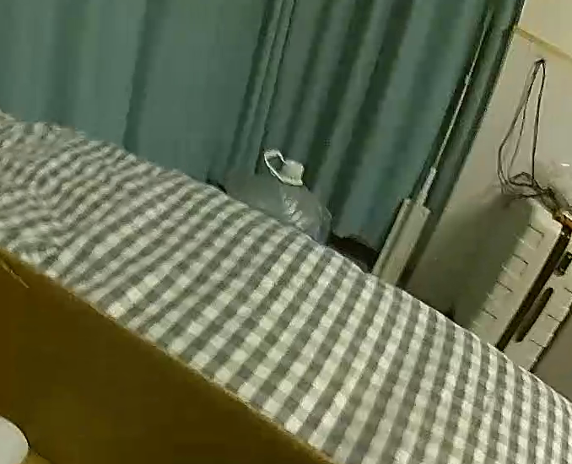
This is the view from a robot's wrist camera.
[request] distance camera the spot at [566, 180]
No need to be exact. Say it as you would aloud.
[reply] one hundred sixty-eight centimetres
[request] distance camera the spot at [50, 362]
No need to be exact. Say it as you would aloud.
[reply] seventeen centimetres
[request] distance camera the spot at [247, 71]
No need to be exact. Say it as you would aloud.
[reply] two hundred twenty-eight centimetres
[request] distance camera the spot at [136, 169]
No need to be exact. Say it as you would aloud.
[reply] fifty-six centimetres
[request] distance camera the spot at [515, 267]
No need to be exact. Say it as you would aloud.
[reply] one hundred sixty-eight centimetres
